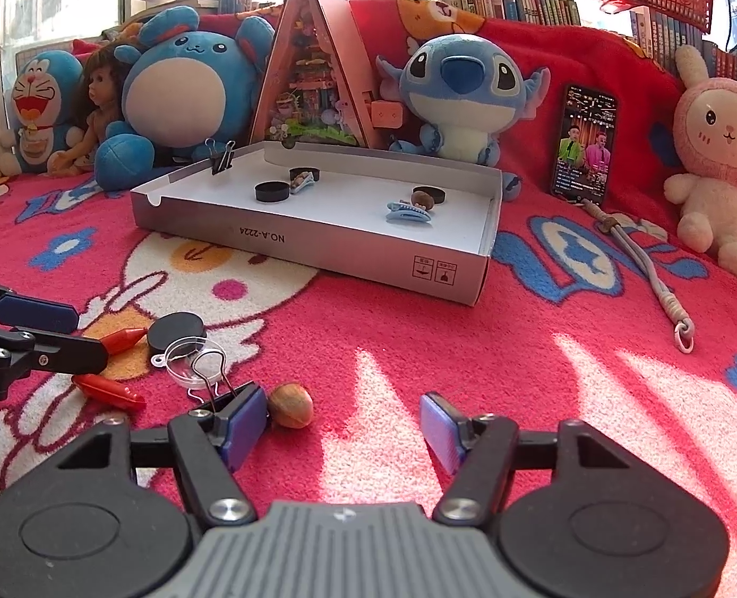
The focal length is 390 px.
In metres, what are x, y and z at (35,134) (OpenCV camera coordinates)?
(-0.598, -0.303, 0.480)

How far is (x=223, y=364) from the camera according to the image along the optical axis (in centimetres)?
18.8

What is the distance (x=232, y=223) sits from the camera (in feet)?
0.887

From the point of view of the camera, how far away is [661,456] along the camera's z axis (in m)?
0.144

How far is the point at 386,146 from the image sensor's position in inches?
18.78

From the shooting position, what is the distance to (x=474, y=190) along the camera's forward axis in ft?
1.360

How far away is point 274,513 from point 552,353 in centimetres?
19.5

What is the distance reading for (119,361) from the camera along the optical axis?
180mm

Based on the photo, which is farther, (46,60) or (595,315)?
(46,60)

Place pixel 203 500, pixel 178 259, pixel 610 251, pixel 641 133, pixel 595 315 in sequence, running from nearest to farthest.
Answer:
pixel 203 500, pixel 595 315, pixel 178 259, pixel 610 251, pixel 641 133

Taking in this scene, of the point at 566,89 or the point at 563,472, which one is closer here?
the point at 563,472

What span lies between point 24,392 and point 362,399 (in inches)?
7.25

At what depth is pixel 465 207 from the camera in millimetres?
378

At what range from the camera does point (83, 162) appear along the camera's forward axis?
1.670 feet

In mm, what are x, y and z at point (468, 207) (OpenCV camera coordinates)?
(101, -92, 382)

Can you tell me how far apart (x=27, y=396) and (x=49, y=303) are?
0.192 ft

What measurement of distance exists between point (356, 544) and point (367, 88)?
1.678ft

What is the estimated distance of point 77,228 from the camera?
0.314 m

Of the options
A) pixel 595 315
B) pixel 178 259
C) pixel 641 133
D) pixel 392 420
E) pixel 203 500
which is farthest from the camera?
pixel 641 133

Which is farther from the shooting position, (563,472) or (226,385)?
(226,385)

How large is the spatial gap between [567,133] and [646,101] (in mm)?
144

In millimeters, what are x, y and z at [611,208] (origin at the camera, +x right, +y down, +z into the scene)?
(317, -116, 436)

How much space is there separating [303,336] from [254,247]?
0.320 feet
